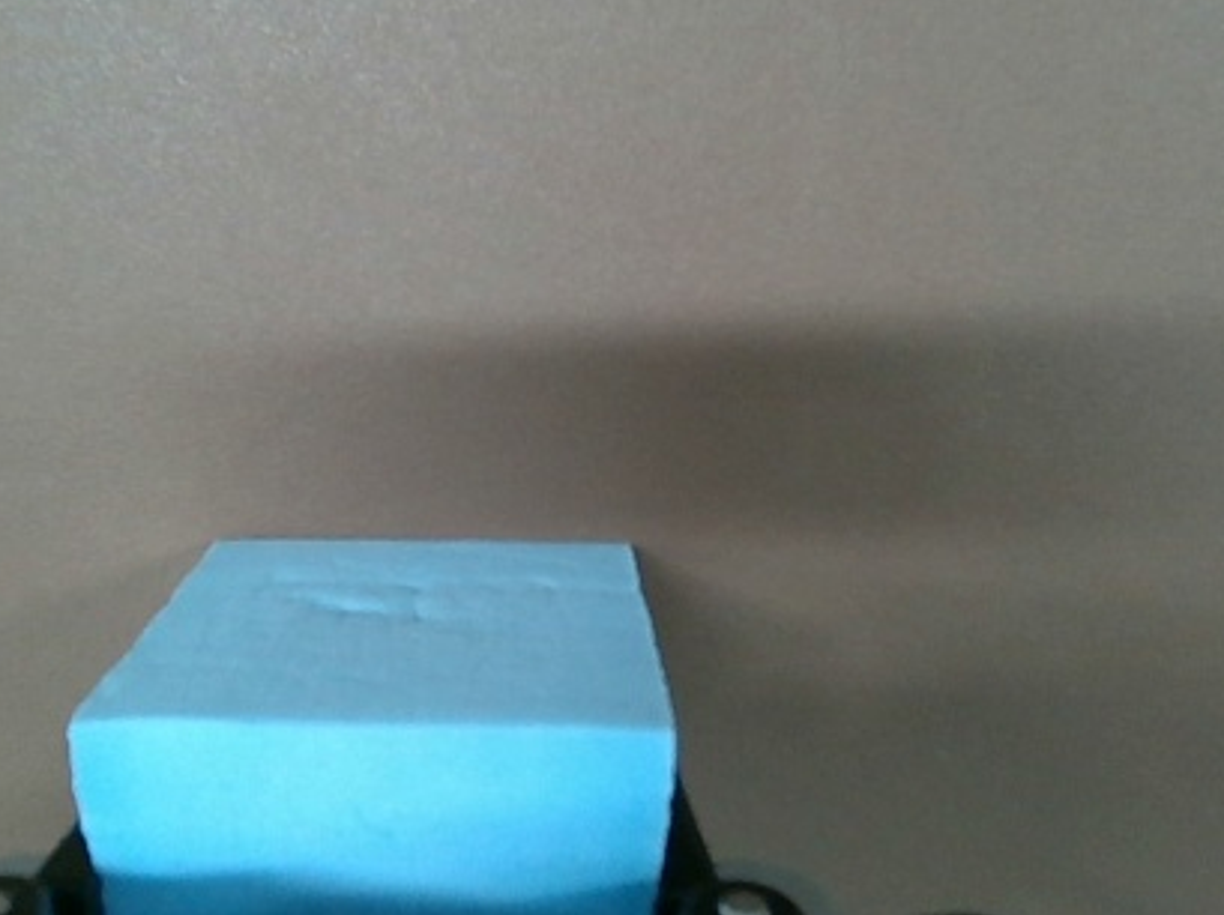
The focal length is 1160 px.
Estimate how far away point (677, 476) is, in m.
0.169
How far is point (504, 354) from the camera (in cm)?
16.8
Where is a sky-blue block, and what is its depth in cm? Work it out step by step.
Location: (375, 766)
Edges: (82, 814), (668, 814)
Span in the image = 668 - 82 = 586 px
Physical span ≈ 6.1 cm
Distance from the camera = focal length · physical span / span in the image = 1160 · 6.1 / 586 = 12.1 cm
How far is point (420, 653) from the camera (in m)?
0.134
